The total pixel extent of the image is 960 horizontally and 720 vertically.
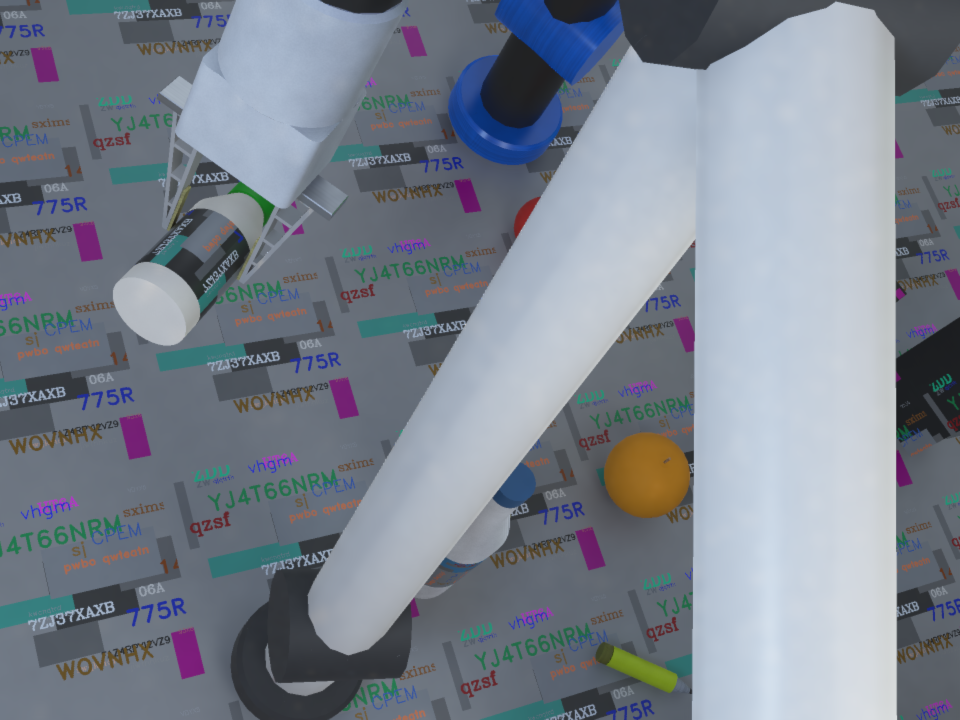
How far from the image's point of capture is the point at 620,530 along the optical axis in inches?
47.30

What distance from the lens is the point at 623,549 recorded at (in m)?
1.194

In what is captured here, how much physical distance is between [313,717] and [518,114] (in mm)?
616

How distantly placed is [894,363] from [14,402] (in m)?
0.844

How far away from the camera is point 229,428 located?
1.113 metres

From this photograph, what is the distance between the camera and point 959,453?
137.5cm

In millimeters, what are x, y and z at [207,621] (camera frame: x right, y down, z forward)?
(-220, 211, 1042)

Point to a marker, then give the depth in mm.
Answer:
(640, 669), 1133 mm

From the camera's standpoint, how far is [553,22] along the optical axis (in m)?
1.160

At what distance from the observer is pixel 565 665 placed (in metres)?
1.130

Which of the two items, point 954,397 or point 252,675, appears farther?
point 954,397

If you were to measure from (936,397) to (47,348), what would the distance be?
2.774ft

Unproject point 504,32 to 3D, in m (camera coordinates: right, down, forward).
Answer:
(0.027, -0.355, 1.398)

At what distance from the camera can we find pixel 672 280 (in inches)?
52.72

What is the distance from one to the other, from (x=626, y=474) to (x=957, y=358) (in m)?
0.357

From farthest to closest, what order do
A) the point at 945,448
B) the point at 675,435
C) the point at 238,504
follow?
the point at 945,448, the point at 675,435, the point at 238,504

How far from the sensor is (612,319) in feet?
1.760

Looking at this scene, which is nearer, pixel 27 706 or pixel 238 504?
pixel 27 706
